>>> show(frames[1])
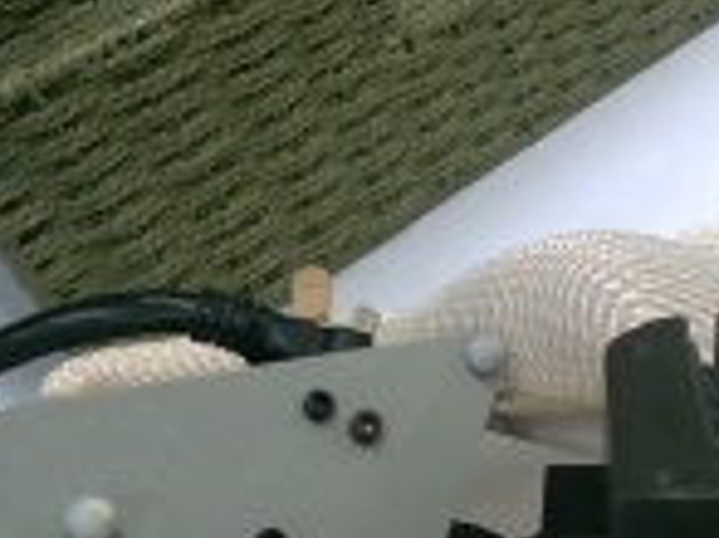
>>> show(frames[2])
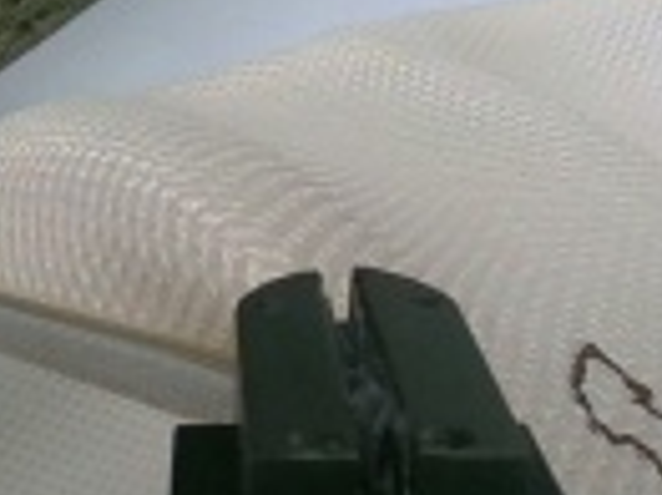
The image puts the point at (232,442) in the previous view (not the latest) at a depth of 140 mm.
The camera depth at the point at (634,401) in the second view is 182 mm.
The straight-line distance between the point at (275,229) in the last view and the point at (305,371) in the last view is 70 mm.
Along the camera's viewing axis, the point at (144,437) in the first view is 136 mm out.
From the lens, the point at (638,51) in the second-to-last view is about 438 mm away.
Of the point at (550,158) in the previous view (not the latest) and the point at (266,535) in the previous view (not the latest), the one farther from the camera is the point at (550,158) in the previous view (not the latest).
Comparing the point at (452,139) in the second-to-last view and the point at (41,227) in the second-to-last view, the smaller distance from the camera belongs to the point at (41,227) in the second-to-last view.
